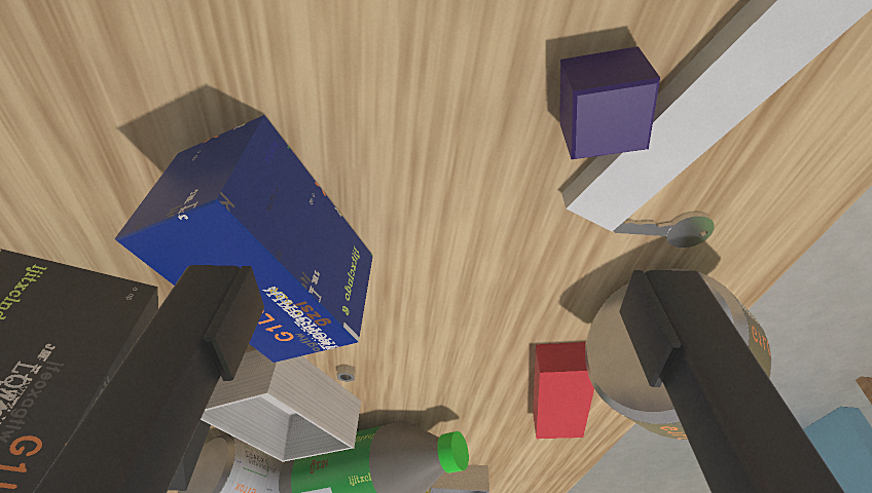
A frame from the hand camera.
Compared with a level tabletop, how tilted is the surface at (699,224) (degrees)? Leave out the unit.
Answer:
1
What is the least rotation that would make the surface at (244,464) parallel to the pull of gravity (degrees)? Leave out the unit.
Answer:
11
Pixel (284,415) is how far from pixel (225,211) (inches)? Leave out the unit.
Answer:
11.5
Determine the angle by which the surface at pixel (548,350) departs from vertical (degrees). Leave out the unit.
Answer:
0
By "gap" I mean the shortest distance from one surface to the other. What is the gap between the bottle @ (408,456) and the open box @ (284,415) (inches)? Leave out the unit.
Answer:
1.0
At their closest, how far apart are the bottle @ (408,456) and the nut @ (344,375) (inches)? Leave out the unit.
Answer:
2.7
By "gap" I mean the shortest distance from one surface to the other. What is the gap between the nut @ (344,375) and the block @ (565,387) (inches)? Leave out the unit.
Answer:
5.3
